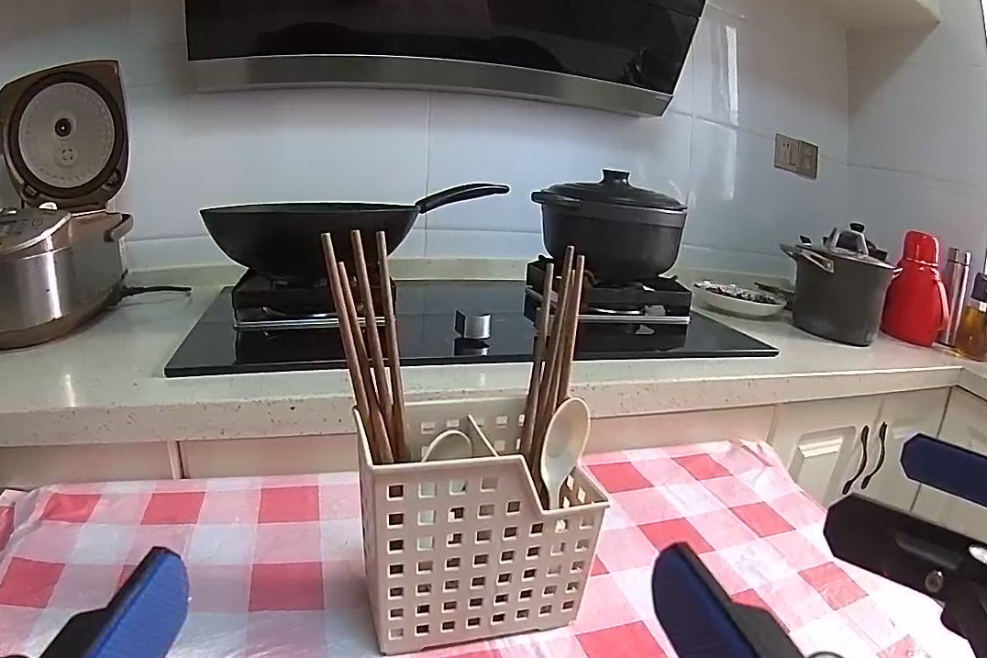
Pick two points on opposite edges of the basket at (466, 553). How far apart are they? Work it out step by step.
Physical size ≈ 16.2 cm
Edge pixels: (473, 399), (497, 636)
Size in the image = √((497 − 473)² + (636 − 399)²) = 238 px
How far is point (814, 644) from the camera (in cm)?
32.4
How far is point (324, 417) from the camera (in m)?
0.523
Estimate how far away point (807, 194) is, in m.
1.203
